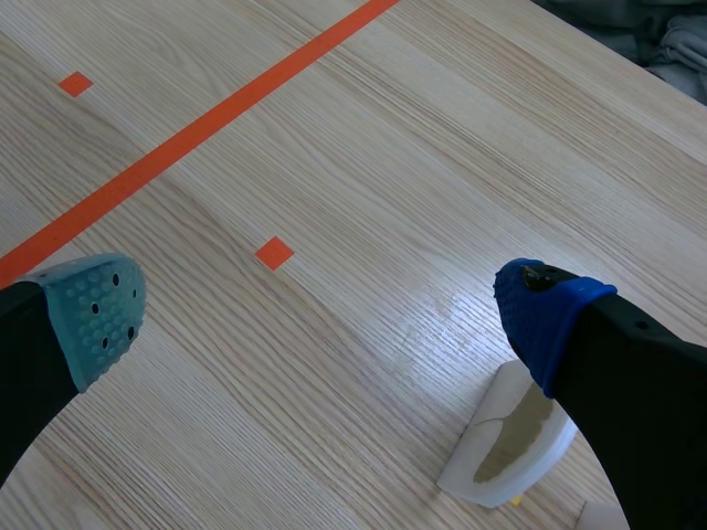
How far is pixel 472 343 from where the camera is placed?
0.29 m

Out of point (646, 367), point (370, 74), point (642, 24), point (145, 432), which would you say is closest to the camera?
point (646, 367)

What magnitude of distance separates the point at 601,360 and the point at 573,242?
28.5 centimetres

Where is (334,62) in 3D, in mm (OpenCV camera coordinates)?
(-23, -179, 382)

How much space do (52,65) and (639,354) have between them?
0.44 meters

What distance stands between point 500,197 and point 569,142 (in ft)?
0.31

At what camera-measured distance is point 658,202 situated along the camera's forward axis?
362 mm

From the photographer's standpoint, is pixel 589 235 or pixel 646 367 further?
pixel 589 235

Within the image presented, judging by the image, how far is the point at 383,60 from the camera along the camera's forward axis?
1.282 ft

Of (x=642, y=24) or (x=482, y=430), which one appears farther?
(x=642, y=24)

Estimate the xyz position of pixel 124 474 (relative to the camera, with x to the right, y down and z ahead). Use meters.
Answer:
(-0.133, 0.119, 0.240)

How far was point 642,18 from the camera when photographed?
0.59 meters

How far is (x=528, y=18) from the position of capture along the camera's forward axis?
1.440ft

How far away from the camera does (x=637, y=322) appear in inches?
3.05

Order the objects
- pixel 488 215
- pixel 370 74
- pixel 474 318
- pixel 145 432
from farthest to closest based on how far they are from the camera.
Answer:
pixel 370 74
pixel 488 215
pixel 474 318
pixel 145 432

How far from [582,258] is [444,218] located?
0.11m

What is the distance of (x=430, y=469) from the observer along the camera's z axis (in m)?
0.26

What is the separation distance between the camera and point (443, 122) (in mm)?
369

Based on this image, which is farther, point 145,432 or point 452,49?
point 452,49

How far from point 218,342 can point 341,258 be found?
0.327 feet

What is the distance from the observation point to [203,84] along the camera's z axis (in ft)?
1.17

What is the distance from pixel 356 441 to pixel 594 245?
235 millimetres

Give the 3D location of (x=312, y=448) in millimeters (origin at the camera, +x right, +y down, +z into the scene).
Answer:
(-29, 111, 256)
